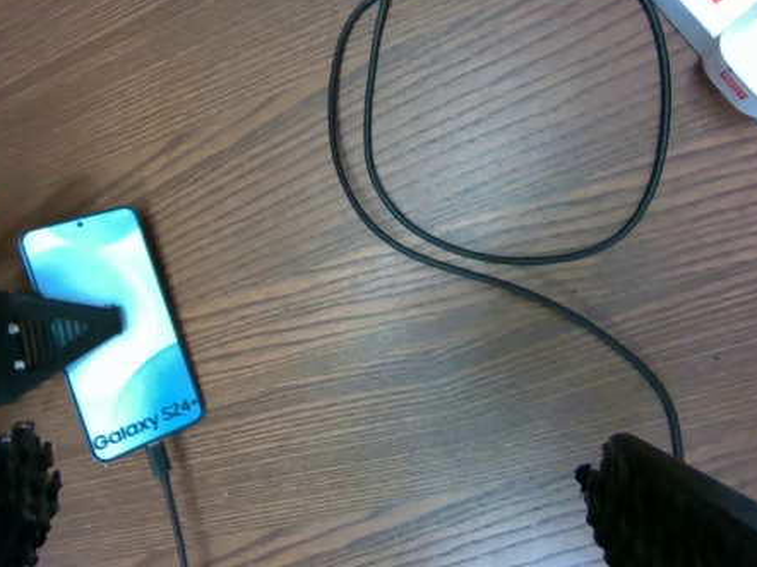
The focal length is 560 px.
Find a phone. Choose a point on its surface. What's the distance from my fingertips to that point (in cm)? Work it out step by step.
Where the fingertips would meet: pixel (330, 461), depth ≈ 9.5 cm
Phone: pixel (88, 257), depth ≈ 37.5 cm
Ahead = object depth − fingertip depth = 37.5 − 9.5 = 28.0 cm
Right of the fingertips ≈ -16.5 cm
Down from the fingertips ≈ -3.4 cm
Straight-line distance = √(ahead² + right² + down²) = √(28.0² + (-16.5)² + (-3.4)²) = 32.7 cm
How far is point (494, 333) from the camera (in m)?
0.34
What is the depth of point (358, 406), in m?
0.36
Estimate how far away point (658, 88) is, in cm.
31.6
